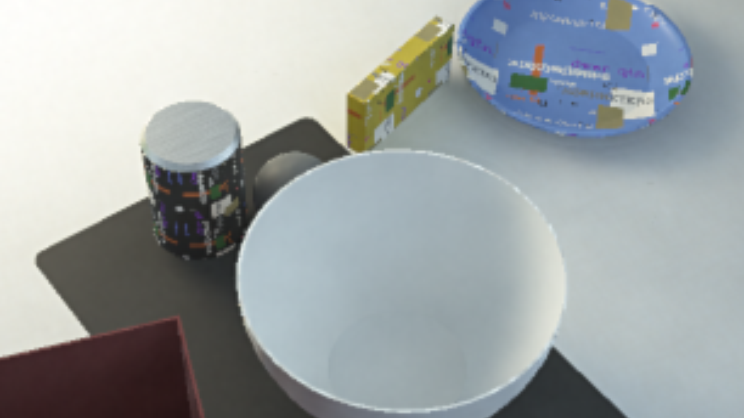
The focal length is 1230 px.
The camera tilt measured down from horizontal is 49 degrees.
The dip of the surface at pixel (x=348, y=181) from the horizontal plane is 80 degrees.
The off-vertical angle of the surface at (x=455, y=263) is 34 degrees.
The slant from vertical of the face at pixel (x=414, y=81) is 1 degree.
